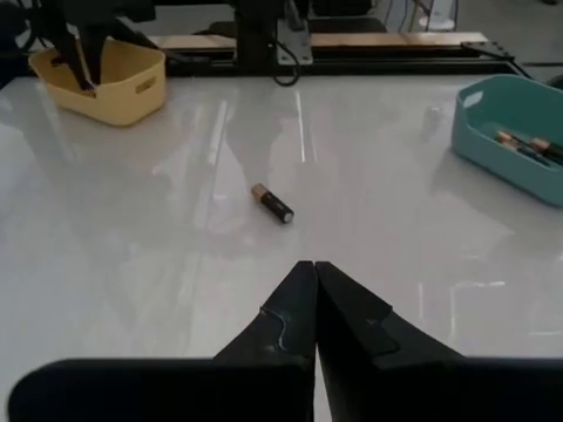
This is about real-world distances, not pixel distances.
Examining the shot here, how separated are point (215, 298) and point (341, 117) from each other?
0.293 metres

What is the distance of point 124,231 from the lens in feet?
1.098

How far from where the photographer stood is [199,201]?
36.5 centimetres

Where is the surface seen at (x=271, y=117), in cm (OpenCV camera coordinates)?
(-1.3, -11.7, 47.8)

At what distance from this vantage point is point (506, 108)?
43.4 cm

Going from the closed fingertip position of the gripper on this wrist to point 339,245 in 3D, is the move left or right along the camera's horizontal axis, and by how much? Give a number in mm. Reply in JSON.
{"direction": "right", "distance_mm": 40}

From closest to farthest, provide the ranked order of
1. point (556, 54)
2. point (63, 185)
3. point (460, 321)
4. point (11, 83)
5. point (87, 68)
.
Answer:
point (460, 321)
point (63, 185)
point (87, 68)
point (11, 83)
point (556, 54)

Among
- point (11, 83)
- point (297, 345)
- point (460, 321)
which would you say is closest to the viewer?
point (297, 345)

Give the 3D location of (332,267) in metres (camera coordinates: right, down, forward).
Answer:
(0.013, 0.015, 0.101)

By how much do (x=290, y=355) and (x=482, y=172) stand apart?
1.308ft

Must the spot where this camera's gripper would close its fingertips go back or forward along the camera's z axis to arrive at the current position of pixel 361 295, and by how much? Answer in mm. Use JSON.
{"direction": "back", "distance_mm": 27}

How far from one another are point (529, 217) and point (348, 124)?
216 millimetres

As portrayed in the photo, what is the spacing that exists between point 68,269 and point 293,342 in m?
0.299

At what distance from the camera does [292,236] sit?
0.330m

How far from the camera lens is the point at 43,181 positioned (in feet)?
1.271

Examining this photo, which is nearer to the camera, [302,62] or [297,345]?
[297,345]

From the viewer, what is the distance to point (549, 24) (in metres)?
3.154

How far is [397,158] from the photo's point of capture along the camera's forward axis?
41.3 cm

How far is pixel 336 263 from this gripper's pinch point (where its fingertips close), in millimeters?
203

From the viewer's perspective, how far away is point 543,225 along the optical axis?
1.104 feet

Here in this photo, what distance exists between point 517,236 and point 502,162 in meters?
0.081

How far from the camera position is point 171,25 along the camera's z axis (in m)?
0.747

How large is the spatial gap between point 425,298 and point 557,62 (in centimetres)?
312.0

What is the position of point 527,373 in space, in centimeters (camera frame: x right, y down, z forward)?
(2.3, 1.5, 3.5)

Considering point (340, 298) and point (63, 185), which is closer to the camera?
point (340, 298)

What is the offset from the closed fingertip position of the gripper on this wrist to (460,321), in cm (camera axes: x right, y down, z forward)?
(11.7, 5.9, 15.9)

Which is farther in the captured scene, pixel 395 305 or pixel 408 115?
pixel 408 115
